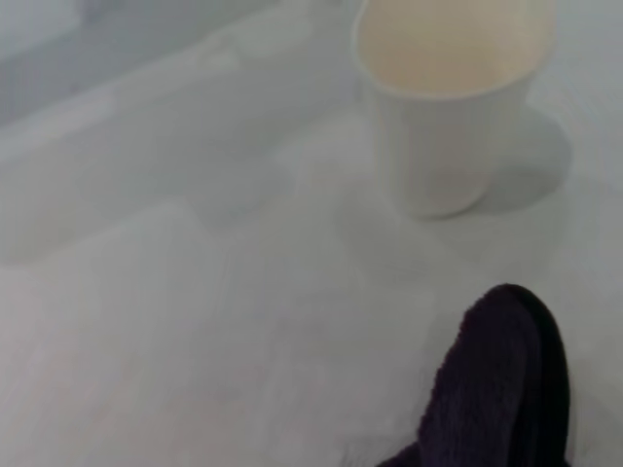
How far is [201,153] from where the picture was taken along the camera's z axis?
321 millimetres

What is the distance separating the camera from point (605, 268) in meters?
0.258

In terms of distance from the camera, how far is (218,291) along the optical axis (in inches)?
10.77

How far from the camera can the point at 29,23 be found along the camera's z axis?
0.400m

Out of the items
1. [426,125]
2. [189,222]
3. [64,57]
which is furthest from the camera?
[64,57]

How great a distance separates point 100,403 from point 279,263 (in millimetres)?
98

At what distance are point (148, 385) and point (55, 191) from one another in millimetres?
129

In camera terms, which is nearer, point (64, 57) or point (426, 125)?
point (426, 125)

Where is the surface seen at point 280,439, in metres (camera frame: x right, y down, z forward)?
(-0.015, 0.081, 0.235)

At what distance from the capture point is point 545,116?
0.303 m

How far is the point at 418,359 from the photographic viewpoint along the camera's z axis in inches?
9.63

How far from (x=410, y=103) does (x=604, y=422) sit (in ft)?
0.467

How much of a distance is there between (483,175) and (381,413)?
11.4 centimetres

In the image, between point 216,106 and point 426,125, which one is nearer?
point 426,125

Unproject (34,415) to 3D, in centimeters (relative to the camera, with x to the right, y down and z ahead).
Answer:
(-12.1, 7.7, 25.3)

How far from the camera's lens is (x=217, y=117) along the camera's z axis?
0.334 meters

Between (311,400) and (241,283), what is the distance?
0.065m

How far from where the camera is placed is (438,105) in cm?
21.7

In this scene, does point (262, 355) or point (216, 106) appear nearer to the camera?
point (262, 355)

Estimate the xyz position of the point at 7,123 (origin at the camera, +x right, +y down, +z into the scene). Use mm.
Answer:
(-184, -66, 352)

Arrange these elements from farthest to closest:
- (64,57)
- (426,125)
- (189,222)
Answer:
(64,57), (189,222), (426,125)

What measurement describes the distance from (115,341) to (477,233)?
0.564 ft

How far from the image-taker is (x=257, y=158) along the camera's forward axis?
1.031ft
